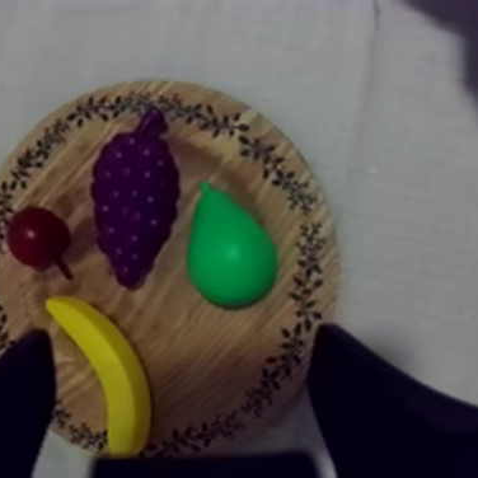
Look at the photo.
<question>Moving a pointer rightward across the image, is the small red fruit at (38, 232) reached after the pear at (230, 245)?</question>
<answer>no</answer>
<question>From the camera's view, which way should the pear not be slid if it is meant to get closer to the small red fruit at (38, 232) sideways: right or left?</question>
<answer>right</answer>
